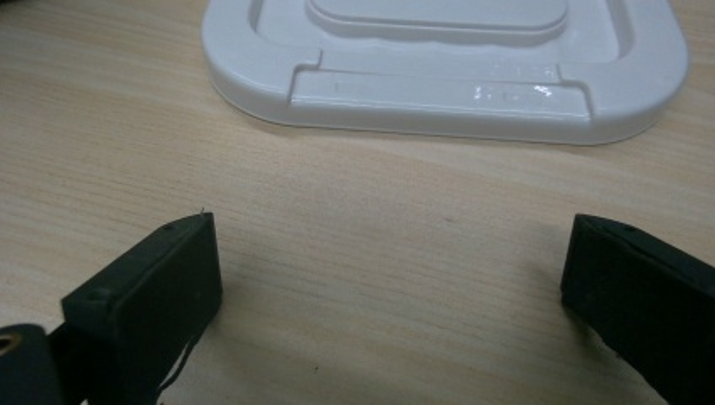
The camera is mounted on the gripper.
sensor-to-lid near (x=439, y=83) distance = 117 millimeters
camera-to-spot at (x=424, y=85) distance = 117 millimeters
the spot at (x=520, y=240) depth estimate = 105 millimeters
lens-to-spot at (x=447, y=186) distance = 113 millimeters
